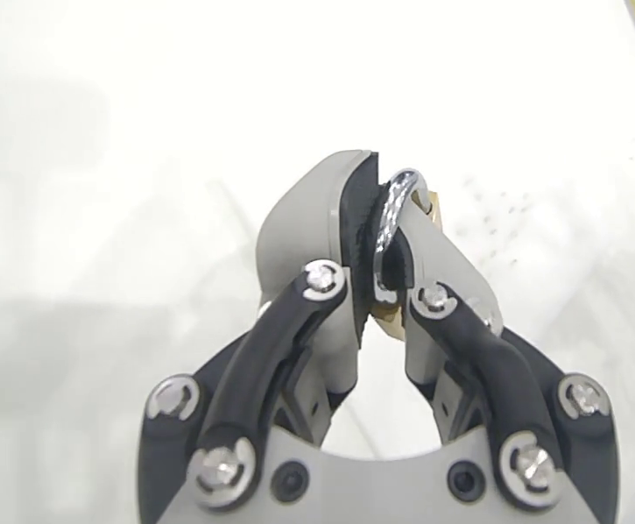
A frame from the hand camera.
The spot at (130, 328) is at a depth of 19 cm.
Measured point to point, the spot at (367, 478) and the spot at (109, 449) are 15 cm apart.
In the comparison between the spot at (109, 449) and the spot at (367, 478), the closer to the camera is the spot at (367, 478).
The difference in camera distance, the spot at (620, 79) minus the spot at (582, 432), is 37 cm.
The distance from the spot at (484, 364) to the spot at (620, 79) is 55 cm.
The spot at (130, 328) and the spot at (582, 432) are 17 cm apart.
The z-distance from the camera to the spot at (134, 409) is 19 cm.
